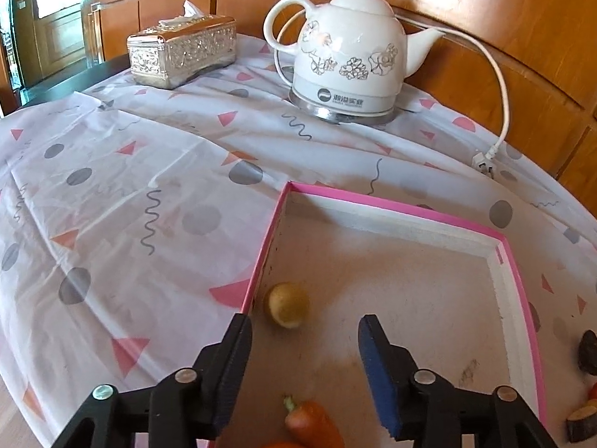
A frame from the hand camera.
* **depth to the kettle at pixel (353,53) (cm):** 26.8
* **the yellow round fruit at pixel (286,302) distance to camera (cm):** 14.6
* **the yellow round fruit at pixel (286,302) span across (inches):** 1.0
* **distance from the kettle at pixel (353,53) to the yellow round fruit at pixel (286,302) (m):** 0.282
